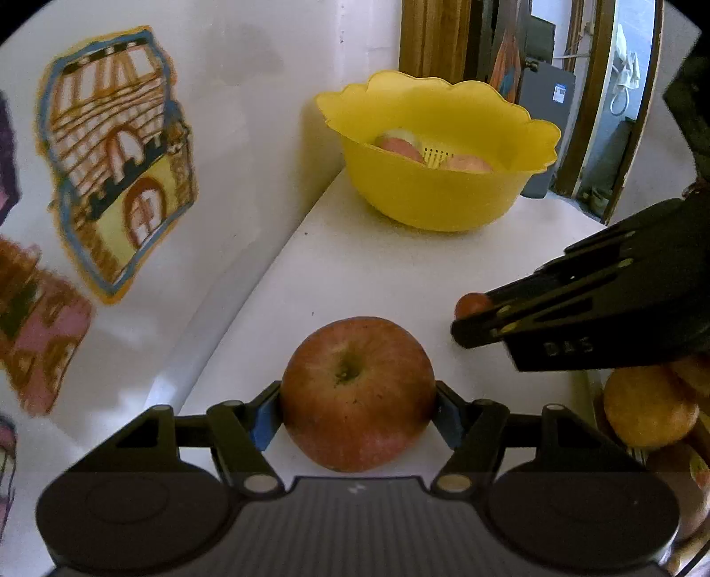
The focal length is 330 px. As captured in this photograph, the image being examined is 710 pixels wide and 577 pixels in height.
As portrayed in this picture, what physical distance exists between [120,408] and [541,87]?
6.076 feet

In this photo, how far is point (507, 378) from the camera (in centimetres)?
18.6

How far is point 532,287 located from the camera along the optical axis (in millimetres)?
172

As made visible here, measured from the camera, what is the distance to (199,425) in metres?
0.09

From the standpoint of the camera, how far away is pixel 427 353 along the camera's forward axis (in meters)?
0.20

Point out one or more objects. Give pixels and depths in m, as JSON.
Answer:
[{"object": "colander", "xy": [439, 195], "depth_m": 0.222}, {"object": "large red apple", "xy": [357, 392], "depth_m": 0.118}]

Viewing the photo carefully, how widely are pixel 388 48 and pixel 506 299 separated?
0.31 m

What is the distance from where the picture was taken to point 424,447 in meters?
0.16

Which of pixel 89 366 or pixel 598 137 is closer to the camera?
pixel 89 366

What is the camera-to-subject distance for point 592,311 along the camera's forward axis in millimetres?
96

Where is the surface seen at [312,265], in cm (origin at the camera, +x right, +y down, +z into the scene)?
(-3.5, -3.2, 24.8)

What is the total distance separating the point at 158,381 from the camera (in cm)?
14.2

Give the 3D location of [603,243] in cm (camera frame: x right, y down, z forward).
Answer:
(13.8, -3.6, 14.4)

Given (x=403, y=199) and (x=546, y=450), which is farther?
(x=403, y=199)

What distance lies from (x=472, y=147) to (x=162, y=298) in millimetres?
343

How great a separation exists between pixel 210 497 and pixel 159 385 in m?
0.12

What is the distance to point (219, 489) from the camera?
0.177ft

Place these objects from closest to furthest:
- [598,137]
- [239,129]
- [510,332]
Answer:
[510,332] < [239,129] < [598,137]
